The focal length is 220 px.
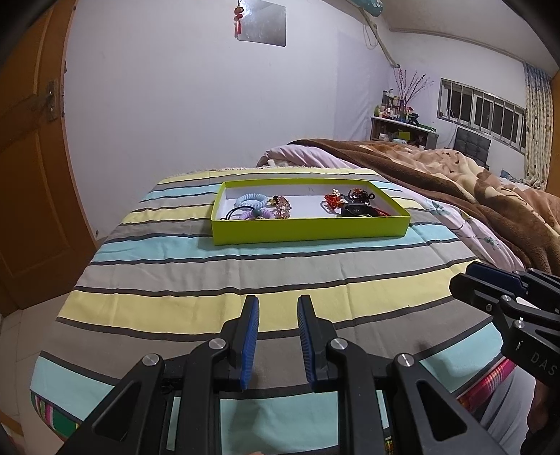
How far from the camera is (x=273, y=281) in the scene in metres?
0.220

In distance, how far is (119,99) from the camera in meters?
0.817

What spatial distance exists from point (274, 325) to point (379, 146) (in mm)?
1129

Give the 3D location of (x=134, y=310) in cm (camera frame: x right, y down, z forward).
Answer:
(-14.3, 7.9, 17.1)

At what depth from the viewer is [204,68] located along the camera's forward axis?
1.029 metres

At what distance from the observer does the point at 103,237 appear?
42.03 inches

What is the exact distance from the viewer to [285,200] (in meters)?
0.359

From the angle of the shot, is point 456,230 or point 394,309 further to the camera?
point 456,230

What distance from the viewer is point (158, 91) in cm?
94.0

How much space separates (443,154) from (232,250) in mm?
1263

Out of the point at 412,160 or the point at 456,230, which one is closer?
the point at 456,230

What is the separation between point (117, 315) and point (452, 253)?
0.439 meters

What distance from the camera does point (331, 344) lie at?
0.239 feet

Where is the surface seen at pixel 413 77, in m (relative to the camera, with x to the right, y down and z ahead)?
(1.609, -1.872, 1.870)

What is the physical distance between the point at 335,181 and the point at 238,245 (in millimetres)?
236

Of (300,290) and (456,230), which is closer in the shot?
(300,290)

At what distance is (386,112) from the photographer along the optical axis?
7.061 ft
